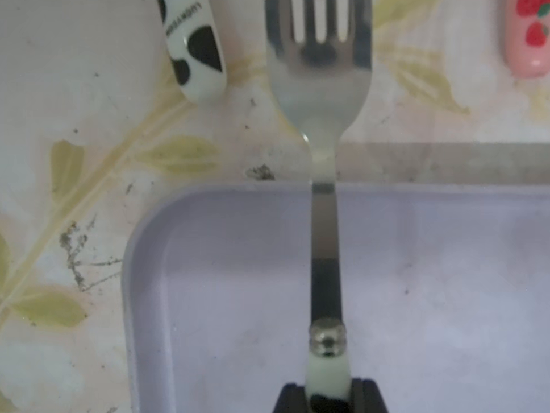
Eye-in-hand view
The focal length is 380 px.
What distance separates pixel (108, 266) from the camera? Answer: 16 cm
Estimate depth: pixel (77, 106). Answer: 14 cm
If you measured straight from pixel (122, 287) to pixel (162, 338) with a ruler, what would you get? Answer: 3 cm
